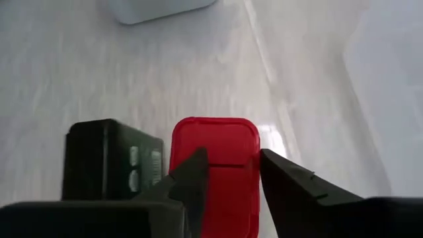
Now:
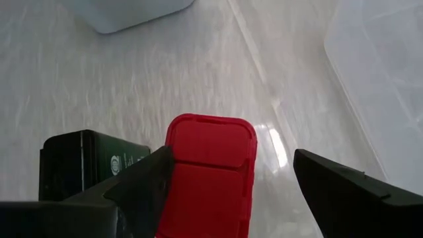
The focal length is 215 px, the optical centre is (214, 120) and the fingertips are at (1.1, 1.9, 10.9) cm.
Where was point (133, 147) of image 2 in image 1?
[150, 138]
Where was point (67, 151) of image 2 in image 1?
[90, 138]
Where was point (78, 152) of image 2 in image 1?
[101, 140]
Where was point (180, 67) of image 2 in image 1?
[197, 64]
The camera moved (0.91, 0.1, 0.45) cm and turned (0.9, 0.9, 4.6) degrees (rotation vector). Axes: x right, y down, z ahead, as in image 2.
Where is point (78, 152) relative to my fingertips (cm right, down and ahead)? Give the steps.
Match in image 1: (101, 140)
Lens distortion: small
With the camera's turn undone = (101, 140) rotated by (-0.9, -0.9, -4.6) degrees = (99, 153)
Shift in x = 99 − 78 = 21 px
Pixels from centre = 99 − 214 = -115 px
Depth = (focal length × move right − pixels from centre × move ahead) ÷ shift = (215 × 0.91 − (-115) × 0.45) ÷ 21 = (195.65 − (-51.75)) ÷ 21 = 247.4 ÷ 21 = 11.8 cm
Right of the camera = (x − centre x) × depth ÷ focal length = (78 − 214) × 11.8 ÷ 215 = -7.5 cm
Down from the camera = (y − centre y) × depth ÷ focal length = (152 − 120) × 11.8 ÷ 215 = 1.8 cm
Offset = (right, down, depth) − fingertips = (-7.5, 1.8, 11.8) − (1.1, 1.9, 10.9) = (-8.6, -0.1, 0.9) cm
Would the fingertips close on that exact spot? no
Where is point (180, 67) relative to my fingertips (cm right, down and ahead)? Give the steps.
Match in image 1: (197, 64)
Lens distortion: small
With the camera's turn undone = (197, 64) rotated by (-0.9, -0.9, -4.6) degrees = (189, 69)
Shift in x = 189 − 180 = 9 px, too small to triangulate
Depth ≈ 21.7 cm
Right of the camera = (x − centre x) × depth ÷ focal length = (180 − 214) × 21.7 ÷ 215 = -3.4 cm
Down from the camera = (y − centre y) × depth ÷ focal length = (67 − 120) × 21.7 ÷ 215 = -5.3 cm
Offset = (right, down, depth) − fingertips = (-3.4, -5.3, 21.7) − (1.1, 1.9, 10.9) = (-4.5, -7.2, 10.8) cm
Would the fingertips close on that exact spot? no
